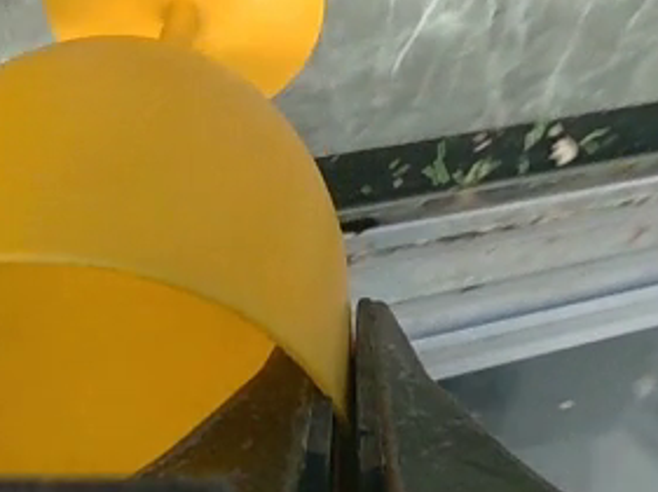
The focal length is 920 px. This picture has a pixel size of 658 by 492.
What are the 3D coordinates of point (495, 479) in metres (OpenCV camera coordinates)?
(0.014, 0.019, 0.077)

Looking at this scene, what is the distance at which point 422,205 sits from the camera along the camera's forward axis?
1.325 ft

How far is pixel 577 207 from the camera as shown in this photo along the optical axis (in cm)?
41.9

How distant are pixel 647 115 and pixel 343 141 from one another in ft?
0.52

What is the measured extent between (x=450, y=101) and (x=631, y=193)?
4.42 inches

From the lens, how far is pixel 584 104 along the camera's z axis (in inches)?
15.38

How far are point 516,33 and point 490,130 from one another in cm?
4.2

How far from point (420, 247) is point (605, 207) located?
0.306 ft

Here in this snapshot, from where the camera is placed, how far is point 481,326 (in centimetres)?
43.4

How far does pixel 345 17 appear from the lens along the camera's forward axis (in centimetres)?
33.8

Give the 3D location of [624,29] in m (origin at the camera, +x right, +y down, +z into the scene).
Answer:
(0.125, -0.091, 0.379)

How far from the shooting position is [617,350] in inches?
19.10

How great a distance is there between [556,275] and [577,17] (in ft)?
0.41

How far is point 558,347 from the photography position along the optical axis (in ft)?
1.51

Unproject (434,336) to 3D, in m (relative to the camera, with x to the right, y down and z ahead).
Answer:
(0.049, 0.041, 0.428)

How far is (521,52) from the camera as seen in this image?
1.209 ft

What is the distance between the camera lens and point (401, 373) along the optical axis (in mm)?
107

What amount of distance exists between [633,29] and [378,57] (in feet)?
0.38
